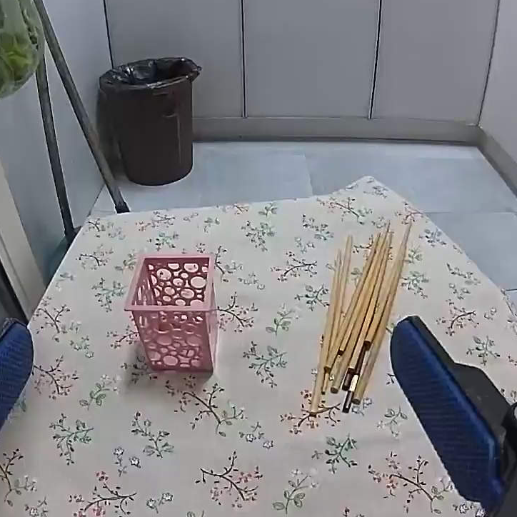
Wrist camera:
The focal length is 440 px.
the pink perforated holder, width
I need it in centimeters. 7.9
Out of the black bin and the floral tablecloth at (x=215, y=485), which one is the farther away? black bin
